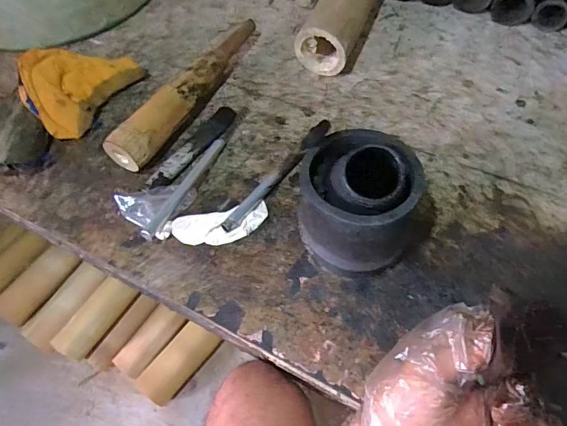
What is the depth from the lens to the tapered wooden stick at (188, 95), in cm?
54.9
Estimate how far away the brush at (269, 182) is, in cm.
48.4
